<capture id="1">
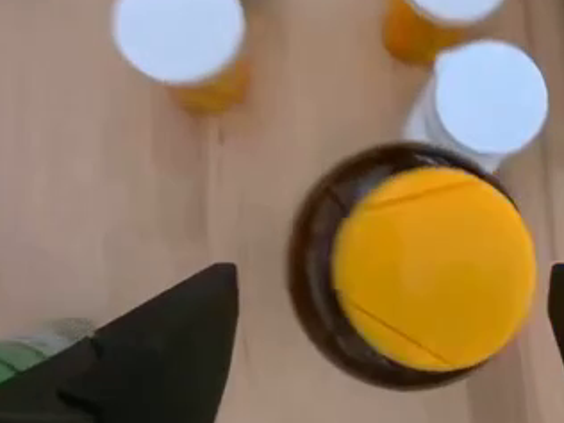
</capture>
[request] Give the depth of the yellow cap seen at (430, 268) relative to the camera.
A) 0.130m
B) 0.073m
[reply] A
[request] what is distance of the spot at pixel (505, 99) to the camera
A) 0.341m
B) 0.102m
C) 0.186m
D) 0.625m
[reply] C
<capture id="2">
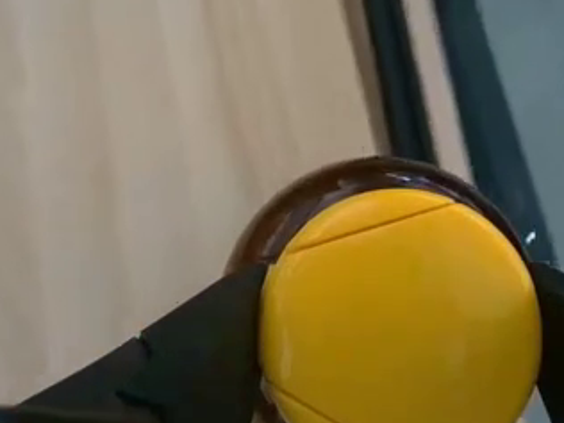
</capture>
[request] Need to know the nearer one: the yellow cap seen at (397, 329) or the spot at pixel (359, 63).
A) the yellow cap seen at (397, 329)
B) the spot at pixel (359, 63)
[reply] A
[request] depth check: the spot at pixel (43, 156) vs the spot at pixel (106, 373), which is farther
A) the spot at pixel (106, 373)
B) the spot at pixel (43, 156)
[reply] B
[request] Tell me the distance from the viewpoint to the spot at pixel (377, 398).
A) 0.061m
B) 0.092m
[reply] B
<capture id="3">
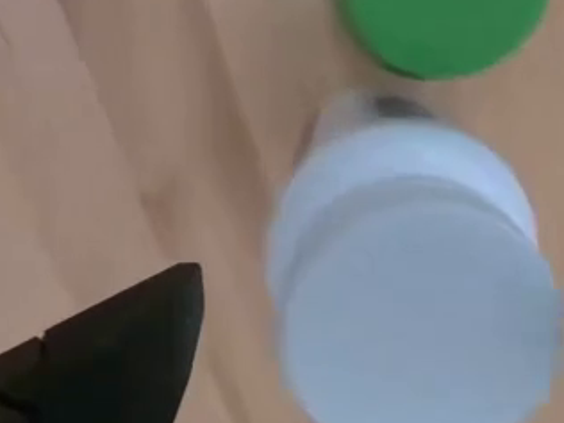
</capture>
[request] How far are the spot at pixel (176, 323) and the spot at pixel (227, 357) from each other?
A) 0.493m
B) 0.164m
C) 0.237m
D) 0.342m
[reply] B
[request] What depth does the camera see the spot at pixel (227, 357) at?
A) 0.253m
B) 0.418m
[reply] A
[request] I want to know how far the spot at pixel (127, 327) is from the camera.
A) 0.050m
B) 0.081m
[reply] B
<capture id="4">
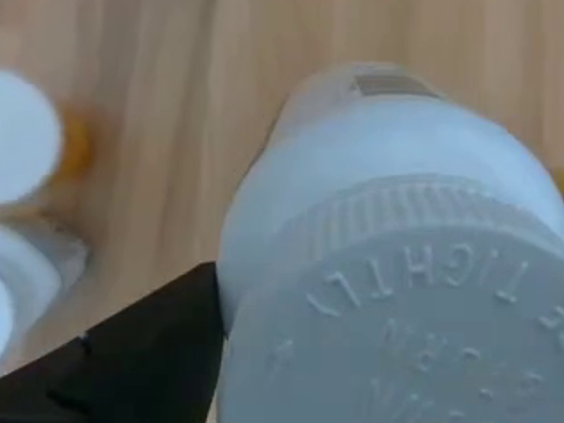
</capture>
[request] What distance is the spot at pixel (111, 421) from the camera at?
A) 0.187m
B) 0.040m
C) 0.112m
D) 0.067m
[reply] D
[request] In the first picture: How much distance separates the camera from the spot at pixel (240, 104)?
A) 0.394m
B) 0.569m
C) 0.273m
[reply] C
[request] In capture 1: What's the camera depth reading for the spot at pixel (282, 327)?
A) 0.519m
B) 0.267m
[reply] B
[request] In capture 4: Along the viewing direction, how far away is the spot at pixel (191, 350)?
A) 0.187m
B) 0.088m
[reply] B
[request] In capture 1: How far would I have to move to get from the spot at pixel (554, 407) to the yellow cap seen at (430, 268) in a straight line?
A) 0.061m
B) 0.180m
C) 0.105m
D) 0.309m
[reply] B
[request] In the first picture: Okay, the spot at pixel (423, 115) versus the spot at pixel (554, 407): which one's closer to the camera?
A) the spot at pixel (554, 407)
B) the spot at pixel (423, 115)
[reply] B
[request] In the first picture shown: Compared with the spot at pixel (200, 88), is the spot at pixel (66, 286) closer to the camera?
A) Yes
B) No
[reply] B
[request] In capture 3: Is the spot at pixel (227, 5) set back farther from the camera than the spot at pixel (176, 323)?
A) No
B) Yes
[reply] B
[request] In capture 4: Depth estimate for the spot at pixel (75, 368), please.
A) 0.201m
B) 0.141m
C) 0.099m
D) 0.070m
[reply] D
